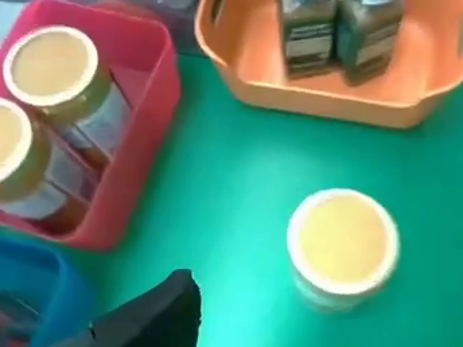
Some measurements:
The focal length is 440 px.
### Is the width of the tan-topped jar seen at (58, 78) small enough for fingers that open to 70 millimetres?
Yes

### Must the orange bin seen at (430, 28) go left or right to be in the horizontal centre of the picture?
Left

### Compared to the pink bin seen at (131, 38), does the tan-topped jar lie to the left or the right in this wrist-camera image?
Left

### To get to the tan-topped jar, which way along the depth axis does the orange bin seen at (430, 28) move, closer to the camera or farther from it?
Closer

